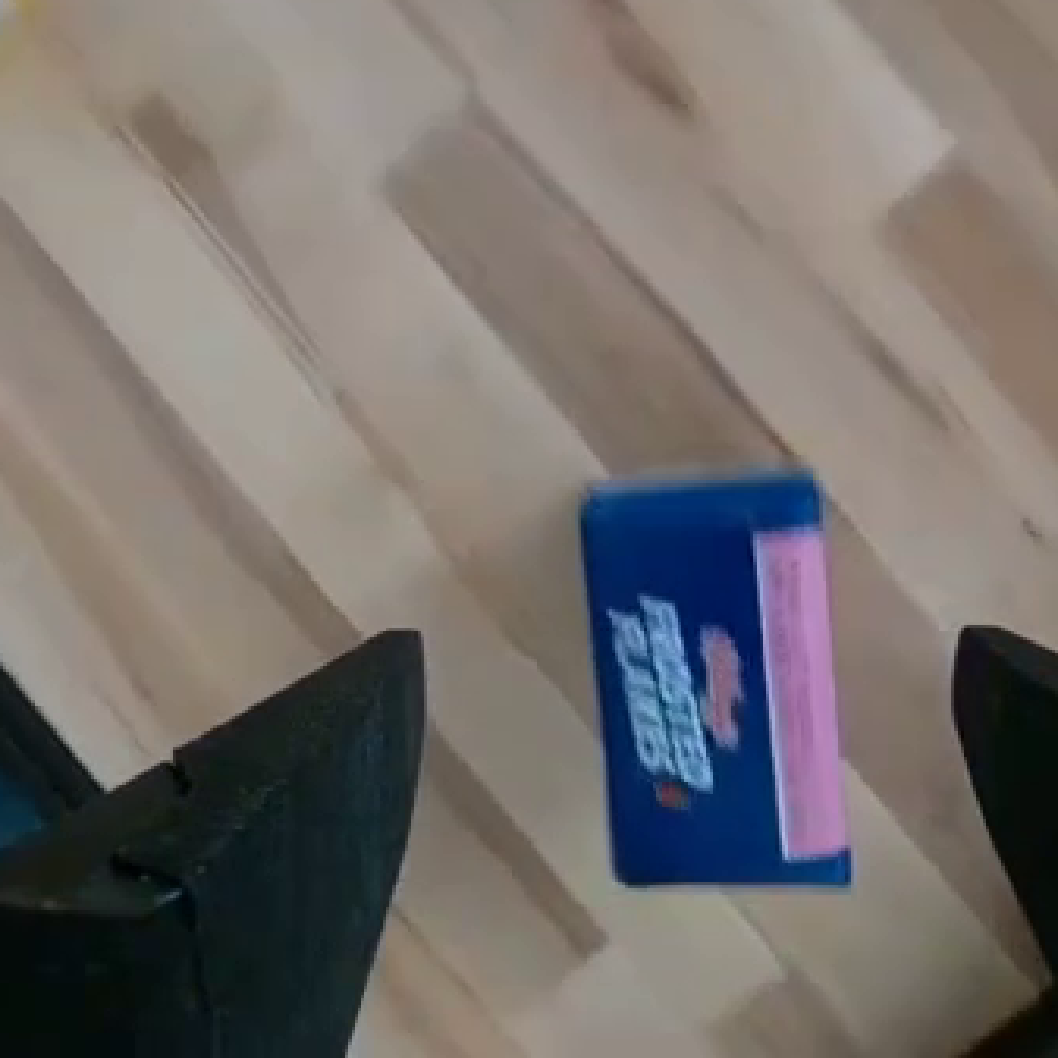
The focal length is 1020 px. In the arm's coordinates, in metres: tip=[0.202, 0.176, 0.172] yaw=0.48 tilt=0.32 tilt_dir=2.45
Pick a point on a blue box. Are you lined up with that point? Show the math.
Blue box: pixel (723, 682)
Going straight down, the gripper lands at: (720, 583)
Error right in the picture ≈ 0.000 m
Error up in the picture ≈ -0.017 m
Picture right, in the arm's axes = (cos(yaw), sin(yaw)) = (cos(0.48), sin(0.48)) = (0.887, 0.462)
Picture up, in the arm's axes = (-sin(yaw), cos(yaw)) = (-0.462, 0.887)
Move = error right × picture right + error up × picture up = 0.000 × (0.887, 0.462) + (-0.017) × (-0.462, 0.887) = (0.008, -0.015) m
New position = tip + move = (0.202, 0.176) + (0.008, -0.015) = (0.210, 0.161) m
Length of the move = √(0.008² + (-0.015)²) = 0.017 m
Lined up (within 0.02 m)? 0.017 < 0.02, so yes
